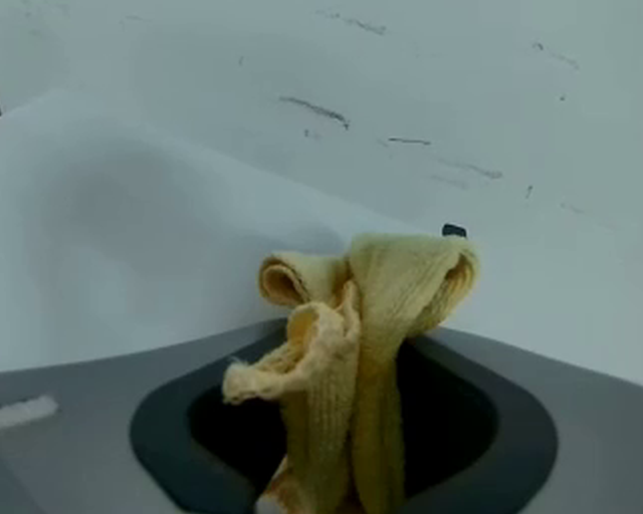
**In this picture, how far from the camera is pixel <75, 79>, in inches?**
16.3 inches

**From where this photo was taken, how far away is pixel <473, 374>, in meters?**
0.075 meters

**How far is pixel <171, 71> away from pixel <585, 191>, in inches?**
19.7 inches

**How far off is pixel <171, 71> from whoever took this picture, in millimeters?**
321 millimeters

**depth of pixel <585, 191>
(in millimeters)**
233 millimeters

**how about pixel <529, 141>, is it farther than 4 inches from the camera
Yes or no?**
yes

